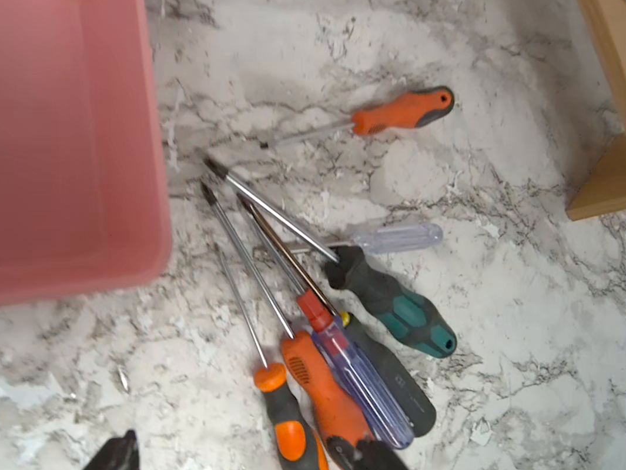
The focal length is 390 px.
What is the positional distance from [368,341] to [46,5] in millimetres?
246

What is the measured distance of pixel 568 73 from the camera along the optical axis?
1.534 feet

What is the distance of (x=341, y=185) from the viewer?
281mm

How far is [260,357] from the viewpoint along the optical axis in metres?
0.23

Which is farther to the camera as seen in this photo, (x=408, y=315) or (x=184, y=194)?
(x=408, y=315)

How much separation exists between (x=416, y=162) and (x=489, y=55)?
14.1 centimetres

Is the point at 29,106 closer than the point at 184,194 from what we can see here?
Yes

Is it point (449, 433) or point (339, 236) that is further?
point (449, 433)

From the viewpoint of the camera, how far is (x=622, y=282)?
49.9 cm

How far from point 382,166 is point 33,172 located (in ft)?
0.75

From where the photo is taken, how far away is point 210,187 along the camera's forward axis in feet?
0.73

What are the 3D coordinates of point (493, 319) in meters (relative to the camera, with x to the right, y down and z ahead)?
(0.147, 0.067, 0.366)

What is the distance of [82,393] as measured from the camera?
6.99 inches

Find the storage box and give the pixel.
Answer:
(154, 148)

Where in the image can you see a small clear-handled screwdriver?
(396, 236)

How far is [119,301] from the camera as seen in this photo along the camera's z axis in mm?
190

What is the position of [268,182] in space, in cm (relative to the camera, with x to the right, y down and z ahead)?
(-3.0, -3.0, 24.7)

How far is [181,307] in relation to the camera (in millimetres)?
209
